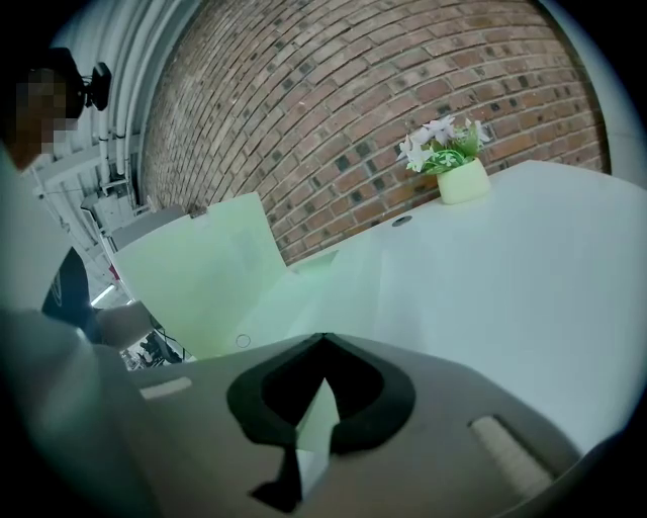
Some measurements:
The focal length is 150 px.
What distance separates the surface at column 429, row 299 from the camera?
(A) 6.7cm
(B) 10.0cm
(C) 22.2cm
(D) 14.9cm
D
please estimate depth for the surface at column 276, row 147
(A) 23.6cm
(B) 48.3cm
B
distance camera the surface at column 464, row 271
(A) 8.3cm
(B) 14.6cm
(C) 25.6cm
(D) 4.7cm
B
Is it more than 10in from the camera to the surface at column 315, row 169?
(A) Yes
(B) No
A
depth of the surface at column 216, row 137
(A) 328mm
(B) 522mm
B
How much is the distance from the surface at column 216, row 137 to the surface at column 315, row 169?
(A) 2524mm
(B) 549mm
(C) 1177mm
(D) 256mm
B
